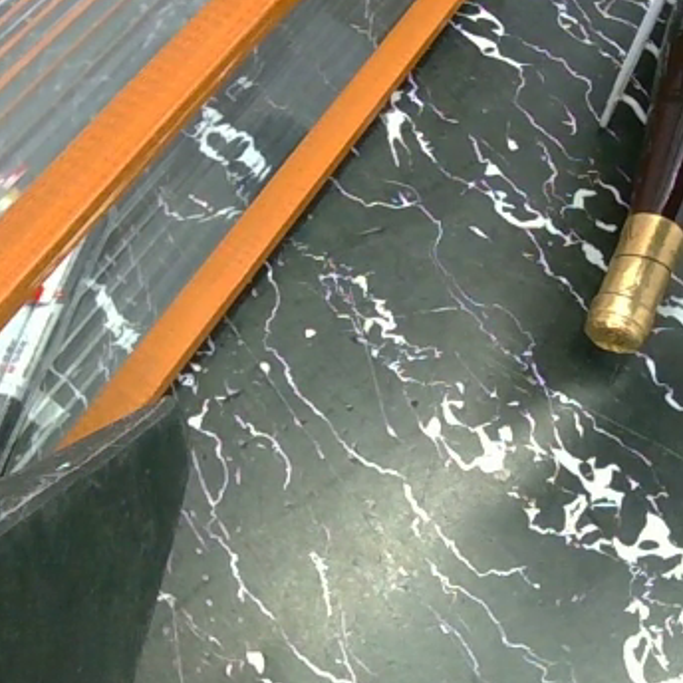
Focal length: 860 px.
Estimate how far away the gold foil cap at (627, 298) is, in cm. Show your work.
Real size ≈ 6.8 cm
Edge pixels: (608, 349), (659, 216)
Size in pixels = √((659 - 608)² + (349 - 216)²) = 142 px
Distance from the camera = focal length × real size / size in pixels = 860 × 6.8 / 142 = 41.2 cm
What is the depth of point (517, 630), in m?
0.37
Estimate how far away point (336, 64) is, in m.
0.47
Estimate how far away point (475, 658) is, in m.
0.36
